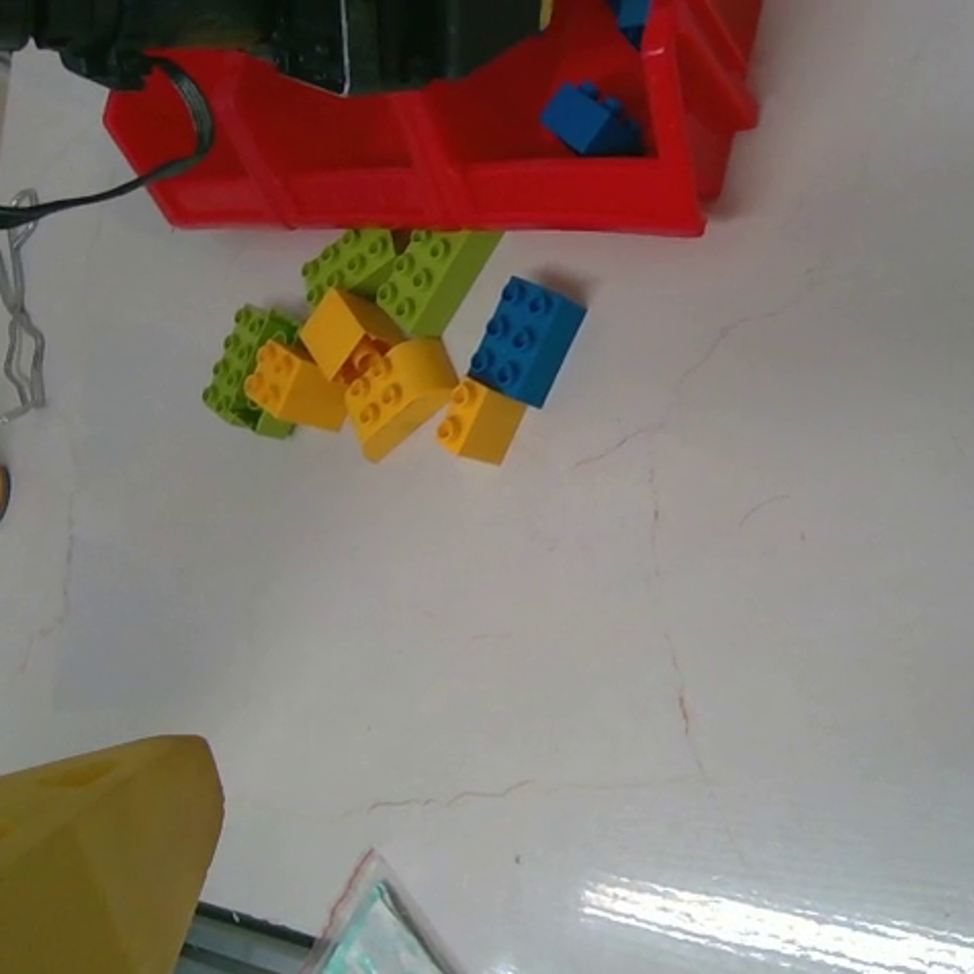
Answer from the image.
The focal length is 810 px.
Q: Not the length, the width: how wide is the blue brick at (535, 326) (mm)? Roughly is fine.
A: About 37 millimetres
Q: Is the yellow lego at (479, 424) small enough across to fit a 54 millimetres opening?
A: Yes
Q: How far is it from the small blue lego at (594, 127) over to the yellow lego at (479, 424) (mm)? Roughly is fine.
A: About 128 millimetres
